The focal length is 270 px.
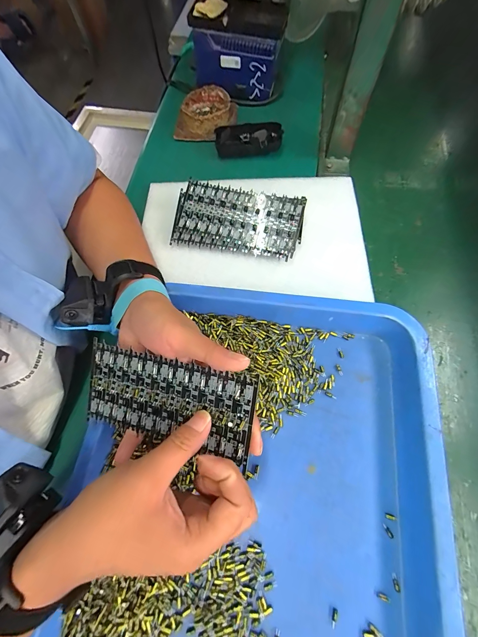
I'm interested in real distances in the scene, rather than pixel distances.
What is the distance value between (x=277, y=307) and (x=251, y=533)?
0.229 m

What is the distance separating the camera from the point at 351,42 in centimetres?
49.8

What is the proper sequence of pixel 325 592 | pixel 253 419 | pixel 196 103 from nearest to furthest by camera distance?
1. pixel 253 419
2. pixel 325 592
3. pixel 196 103

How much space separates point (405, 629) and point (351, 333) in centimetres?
26.5

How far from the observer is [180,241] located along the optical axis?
384 millimetres

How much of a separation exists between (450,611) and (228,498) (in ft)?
0.646

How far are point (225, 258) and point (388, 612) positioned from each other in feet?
1.300

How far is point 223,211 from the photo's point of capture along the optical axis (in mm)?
374

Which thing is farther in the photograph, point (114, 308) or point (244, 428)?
point (114, 308)

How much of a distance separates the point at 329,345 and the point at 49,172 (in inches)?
13.98

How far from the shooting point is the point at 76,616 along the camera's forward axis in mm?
242

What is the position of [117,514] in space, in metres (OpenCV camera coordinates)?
(-0.076, 0.122, 0.170)

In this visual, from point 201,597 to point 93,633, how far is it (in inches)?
3.82

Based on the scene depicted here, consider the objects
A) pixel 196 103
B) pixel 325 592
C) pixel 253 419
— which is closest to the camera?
pixel 253 419

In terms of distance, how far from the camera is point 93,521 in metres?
0.169

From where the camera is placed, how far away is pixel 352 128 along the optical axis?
39.5cm

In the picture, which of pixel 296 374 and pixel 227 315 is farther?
pixel 227 315

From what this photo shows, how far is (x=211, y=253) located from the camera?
38.2 centimetres

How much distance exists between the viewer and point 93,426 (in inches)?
11.10

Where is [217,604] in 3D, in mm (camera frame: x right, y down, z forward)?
(-19, 254, 243)

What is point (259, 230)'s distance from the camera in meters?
0.367

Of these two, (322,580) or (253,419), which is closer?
(253,419)

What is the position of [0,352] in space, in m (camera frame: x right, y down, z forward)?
(-0.197, 0.028, 0.225)
